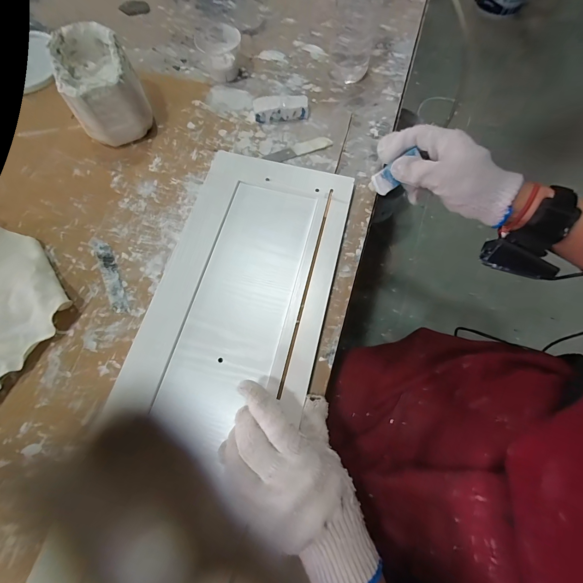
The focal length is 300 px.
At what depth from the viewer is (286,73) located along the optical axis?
462 mm

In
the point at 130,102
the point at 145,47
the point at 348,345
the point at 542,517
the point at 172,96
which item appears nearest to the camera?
the point at 542,517

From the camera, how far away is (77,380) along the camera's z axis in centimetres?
30.0

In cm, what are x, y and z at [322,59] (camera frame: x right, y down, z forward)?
(4.8, -36.4, 47.2)

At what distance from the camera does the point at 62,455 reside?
0.276 meters

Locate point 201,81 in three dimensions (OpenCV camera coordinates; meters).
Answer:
(-0.135, -0.314, 0.451)

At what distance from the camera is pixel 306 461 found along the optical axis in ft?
0.746

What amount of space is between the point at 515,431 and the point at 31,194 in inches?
23.01

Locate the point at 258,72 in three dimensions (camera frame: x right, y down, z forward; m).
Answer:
(-0.050, -0.334, 0.460)

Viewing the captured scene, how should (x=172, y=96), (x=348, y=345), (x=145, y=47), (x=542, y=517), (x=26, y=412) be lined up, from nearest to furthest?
1. (x=542, y=517)
2. (x=26, y=412)
3. (x=172, y=96)
4. (x=145, y=47)
5. (x=348, y=345)

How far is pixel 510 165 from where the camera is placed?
1702mm

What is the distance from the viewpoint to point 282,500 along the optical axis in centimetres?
22.0

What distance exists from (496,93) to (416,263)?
1.097 m

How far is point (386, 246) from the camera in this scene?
1192mm

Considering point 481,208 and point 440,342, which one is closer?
point 481,208

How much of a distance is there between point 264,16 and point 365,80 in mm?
225

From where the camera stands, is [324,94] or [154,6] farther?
[154,6]

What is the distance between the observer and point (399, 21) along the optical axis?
500 mm

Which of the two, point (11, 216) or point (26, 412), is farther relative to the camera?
point (11, 216)

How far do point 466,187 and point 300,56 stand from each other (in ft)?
1.163

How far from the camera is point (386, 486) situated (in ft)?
0.931

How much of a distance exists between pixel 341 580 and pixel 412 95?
1928 mm

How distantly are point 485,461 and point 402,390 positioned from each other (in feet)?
0.338
